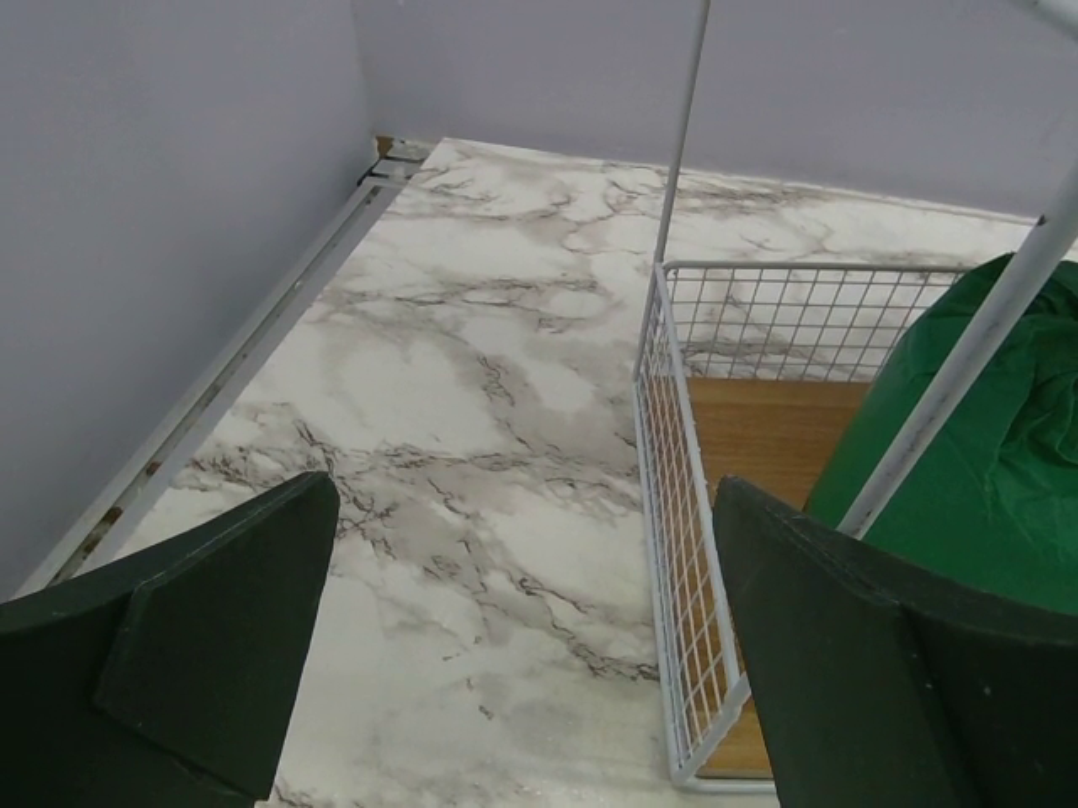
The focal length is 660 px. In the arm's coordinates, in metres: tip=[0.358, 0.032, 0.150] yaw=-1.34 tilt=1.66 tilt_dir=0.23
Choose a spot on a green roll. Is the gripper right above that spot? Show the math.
Green roll: pixel (994, 457)
Going straight down, the gripper lands at: (514, 715)
Error right in the picture ≈ 0.121 m
Error up in the picture ≈ 0.017 m
Picture right, in the arm's axes = (cos(yaw), sin(yaw)) = (cos(-1.34), sin(-1.34)) = (0.229, -0.973)
Picture up, in the arm's axes = (-sin(yaw), cos(yaw)) = (0.973, 0.229)
Move = error right × picture right + error up × picture up = 0.121 × (0.229, -0.973) + 0.017 × (0.973, 0.229) = (0.044, -0.114) m
Target = tip + move = (0.358, 0.032) + (0.044, -0.114) = (0.402, -0.082) m
Length of the move = √(0.044² + (-0.114)²) = 0.122 m
Lined up (within 0.02 m)? 0.122 ≥ 0.02, so no
